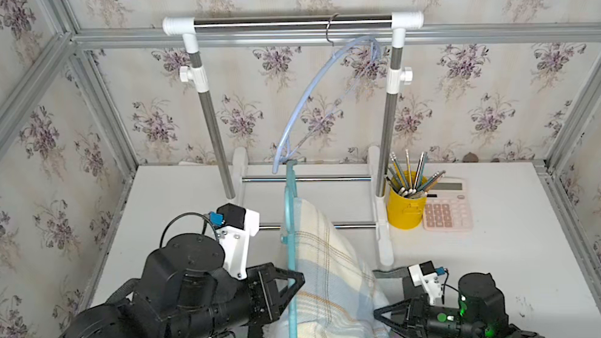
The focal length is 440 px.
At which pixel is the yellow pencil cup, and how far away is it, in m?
(402, 212), 1.037 m
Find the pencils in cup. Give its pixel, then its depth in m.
(407, 182), 1.065 m
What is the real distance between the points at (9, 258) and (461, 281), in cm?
79.8
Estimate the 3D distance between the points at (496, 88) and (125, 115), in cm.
95.0
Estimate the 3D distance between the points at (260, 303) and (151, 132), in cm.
85.1
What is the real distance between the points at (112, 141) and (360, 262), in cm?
76.3
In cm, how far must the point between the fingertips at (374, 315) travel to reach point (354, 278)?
9.4
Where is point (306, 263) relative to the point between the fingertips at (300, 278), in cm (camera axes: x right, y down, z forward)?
0.4, -0.7, 9.4
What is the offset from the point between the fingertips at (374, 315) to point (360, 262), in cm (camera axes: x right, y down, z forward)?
-2.7, -9.7, 0.0
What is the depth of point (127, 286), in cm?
44.2
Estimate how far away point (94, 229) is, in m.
1.08
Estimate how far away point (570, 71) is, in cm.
105.6
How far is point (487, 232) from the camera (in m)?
1.09
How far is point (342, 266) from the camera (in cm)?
76.0
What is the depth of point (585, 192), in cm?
116.5
